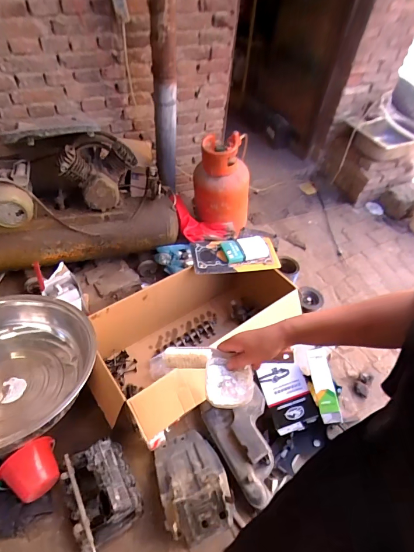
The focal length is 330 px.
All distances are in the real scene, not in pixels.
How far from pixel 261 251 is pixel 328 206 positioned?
1.192 metres

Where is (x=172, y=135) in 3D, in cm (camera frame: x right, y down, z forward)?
(-19.3, -77.8, 184.1)

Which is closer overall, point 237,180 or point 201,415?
point 201,415

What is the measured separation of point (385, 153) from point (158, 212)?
166.2cm

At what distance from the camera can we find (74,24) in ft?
5.191

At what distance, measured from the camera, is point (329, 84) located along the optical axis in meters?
2.151

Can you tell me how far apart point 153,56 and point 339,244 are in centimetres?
150.4

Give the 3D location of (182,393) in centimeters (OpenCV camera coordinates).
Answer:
(-8.9, 42.3, 119.3)

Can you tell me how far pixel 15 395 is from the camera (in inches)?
44.08

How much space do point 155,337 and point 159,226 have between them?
0.568 metres

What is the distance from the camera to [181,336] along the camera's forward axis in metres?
1.602

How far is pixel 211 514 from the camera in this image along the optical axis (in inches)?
43.29

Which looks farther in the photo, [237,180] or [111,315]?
[237,180]

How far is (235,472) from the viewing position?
46.29 inches

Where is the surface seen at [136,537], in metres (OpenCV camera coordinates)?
(-0.231, 0.859, 1.092)

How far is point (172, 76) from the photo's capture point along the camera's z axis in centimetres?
170.4

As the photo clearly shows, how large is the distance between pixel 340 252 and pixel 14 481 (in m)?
1.987

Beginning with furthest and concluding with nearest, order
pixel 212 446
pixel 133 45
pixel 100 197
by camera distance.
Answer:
1. pixel 133 45
2. pixel 100 197
3. pixel 212 446

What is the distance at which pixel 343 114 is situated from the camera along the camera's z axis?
90.27 inches

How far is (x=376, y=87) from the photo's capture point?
221.6cm

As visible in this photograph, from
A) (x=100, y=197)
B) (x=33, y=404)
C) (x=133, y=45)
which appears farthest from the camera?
(x=133, y=45)

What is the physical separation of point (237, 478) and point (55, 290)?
3.681ft

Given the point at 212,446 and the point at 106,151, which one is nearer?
the point at 212,446
